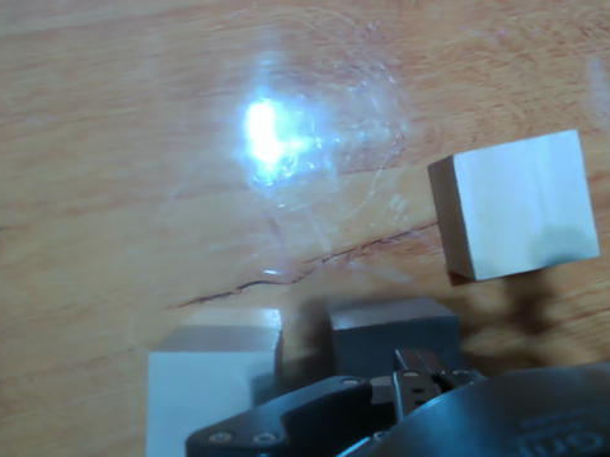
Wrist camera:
Can you tell how far the pale block located at (x=515, y=202) is from the camera? It's 10.4 inches away.
By how much does the camera's distance to the spot at (x=433, y=203) exceed its distance to the spot at (x=215, y=399)? About 2.4 inches further away.
Give me the depth of the spot at (x=43, y=339). I'd say 12.7 inches.
What depth does the camera see the spot at (x=167, y=92) at? It's 12.6 inches away.
Tell me if the spot at (x=37, y=272) is nearer to the camera than 26 inches. (Y/N) Y
Let me know the depth of the spot at (x=271, y=28). It's 12.6 inches away.
Distance of the spot at (x=170, y=263) from the lens? That's 12.7 inches.
